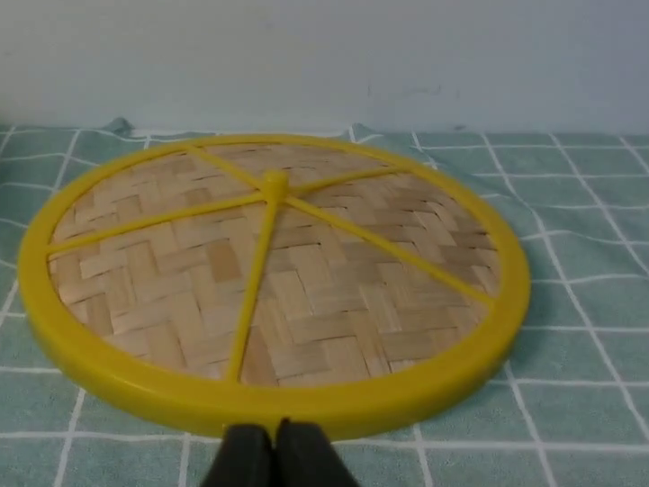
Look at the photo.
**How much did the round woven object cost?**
Can't tell from the photo.

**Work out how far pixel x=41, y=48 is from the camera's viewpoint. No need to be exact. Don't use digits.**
twenty-one inches

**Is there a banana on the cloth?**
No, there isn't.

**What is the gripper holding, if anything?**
The gripper doesn't appear to be holding anything.

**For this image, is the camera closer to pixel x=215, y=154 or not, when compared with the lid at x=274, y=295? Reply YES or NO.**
NO

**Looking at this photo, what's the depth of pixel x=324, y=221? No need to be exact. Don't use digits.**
sixteen inches

